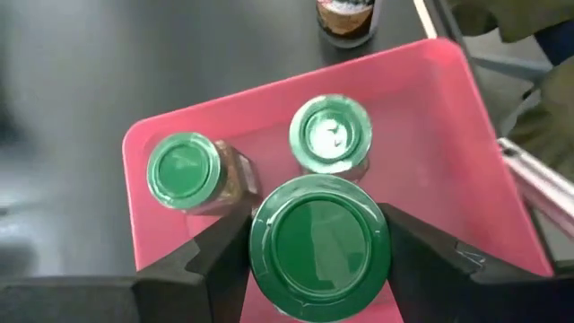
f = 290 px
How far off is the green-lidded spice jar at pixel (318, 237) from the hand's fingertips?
2.0 cm

